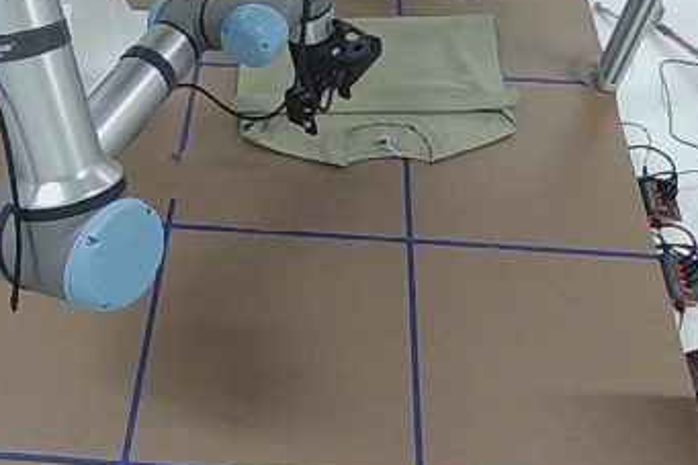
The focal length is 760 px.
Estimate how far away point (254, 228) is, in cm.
124.7
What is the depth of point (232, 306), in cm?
116.1
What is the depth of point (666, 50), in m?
1.659
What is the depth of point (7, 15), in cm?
64.3
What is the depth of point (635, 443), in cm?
103.6
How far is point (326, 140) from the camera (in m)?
1.362
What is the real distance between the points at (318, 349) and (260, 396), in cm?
11.4
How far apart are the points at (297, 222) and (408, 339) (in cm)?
27.2
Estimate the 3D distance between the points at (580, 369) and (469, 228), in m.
0.286
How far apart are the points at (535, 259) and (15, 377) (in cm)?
82.2
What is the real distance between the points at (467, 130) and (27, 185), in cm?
89.9
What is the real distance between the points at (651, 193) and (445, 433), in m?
0.668
